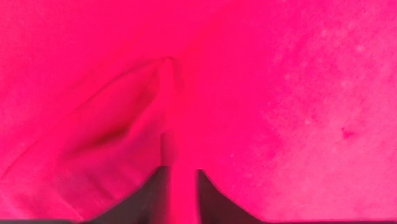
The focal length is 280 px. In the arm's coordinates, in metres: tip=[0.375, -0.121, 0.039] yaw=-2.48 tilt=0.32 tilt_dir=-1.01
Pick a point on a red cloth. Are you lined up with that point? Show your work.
Red cloth: at (280, 73)
Where the gripper would land: (179, 150)
Offset right in the image ~ 0.053 m
Offset up in the image ~ 0.046 m
Image right, in the arm's axes = (cos(yaw), sin(yaw)) = (cos(-2.48), sin(-2.48)) = (-0.789, -0.614)
Image up, in the arm's axes = (-sin(yaw), cos(yaw)) = (0.614, -0.789)
Move = offset right * image right + offset up * image up = 0.053 * (-0.789, -0.614) + 0.046 * (0.614, -0.789) = (-0.014, -0.069) m
Goal = tip + move = (0.375, -0.121) + (-0.014, -0.069) = (0.361, -0.190) m
Distance to move = sqrt((-0.014)**2 + (-0.069)**2) = 0.070 m
Lined up (within 0.02 m)? 0.070 >= 0.02, so no
